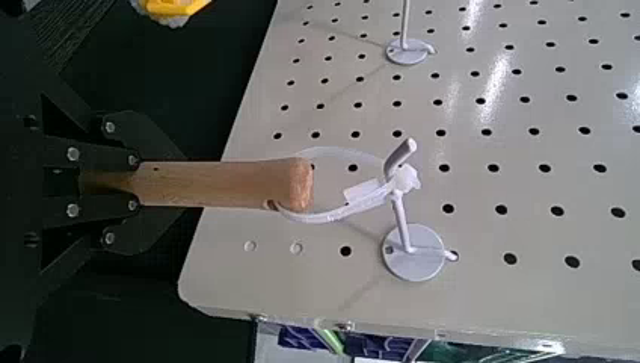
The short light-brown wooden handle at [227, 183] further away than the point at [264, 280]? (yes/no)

no

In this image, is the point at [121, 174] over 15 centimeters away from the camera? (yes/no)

no

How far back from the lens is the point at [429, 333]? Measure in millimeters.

164 millimeters

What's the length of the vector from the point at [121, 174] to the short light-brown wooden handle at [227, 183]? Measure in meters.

0.040 meters

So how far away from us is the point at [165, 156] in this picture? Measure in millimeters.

131 millimeters

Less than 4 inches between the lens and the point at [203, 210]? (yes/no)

no

